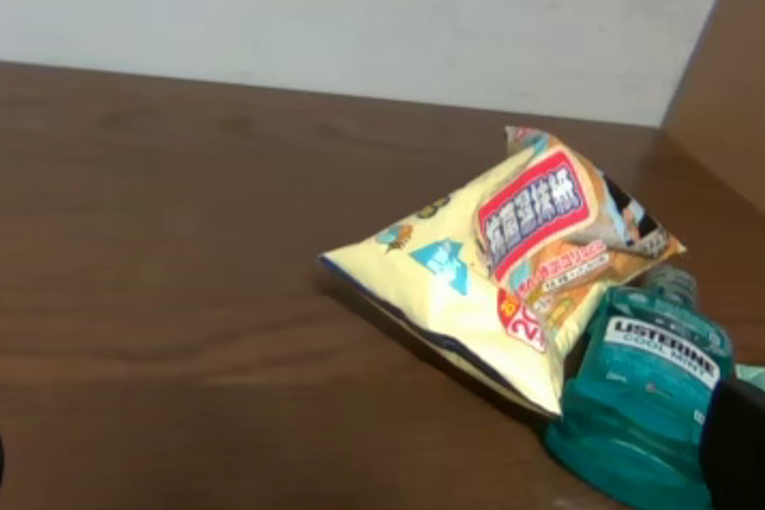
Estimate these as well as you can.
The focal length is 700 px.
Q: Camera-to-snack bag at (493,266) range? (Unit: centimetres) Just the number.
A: 35.9
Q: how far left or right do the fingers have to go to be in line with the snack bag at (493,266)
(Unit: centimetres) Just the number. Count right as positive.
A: +7.9
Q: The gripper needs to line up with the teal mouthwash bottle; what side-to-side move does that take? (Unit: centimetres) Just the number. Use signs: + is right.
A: +12.5
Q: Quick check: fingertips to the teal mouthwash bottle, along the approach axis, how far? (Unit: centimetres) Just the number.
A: 16.3
